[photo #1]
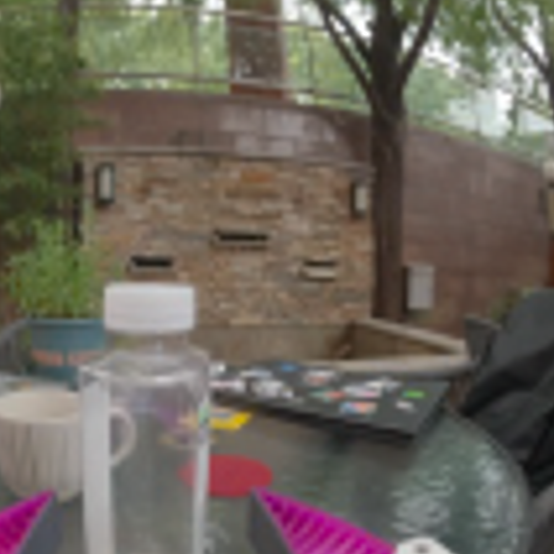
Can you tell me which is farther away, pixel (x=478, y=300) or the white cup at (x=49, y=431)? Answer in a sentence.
Pixel (x=478, y=300) is the farther one.
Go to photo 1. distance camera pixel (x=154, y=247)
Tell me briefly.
About 3.4m from the camera.
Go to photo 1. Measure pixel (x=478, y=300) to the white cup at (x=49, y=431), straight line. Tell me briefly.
Somewhere around 5.0m.
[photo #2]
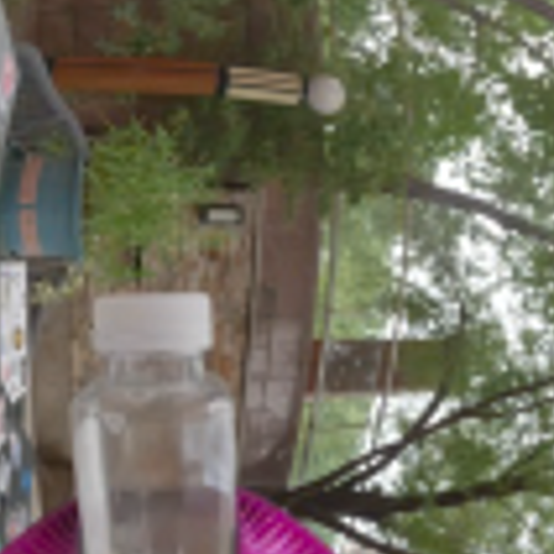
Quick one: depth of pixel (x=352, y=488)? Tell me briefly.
Approximately 3.8m.
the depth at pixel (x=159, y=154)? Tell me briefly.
Close to 0.5m.
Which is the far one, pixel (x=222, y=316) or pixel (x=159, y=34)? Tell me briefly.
pixel (x=222, y=316)
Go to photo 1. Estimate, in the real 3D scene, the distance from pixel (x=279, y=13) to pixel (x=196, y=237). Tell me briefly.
Around 2.2m, point to point.
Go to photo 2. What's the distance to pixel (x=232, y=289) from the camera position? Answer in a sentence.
It's 3.4m away.
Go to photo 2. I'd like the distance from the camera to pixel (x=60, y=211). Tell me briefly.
About 0.5m.
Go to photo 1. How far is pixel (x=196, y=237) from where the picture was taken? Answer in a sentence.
Pixel (x=196, y=237) sits about 3.5m away.
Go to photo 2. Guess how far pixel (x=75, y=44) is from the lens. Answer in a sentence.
It's roughly 2.6m from the lens.
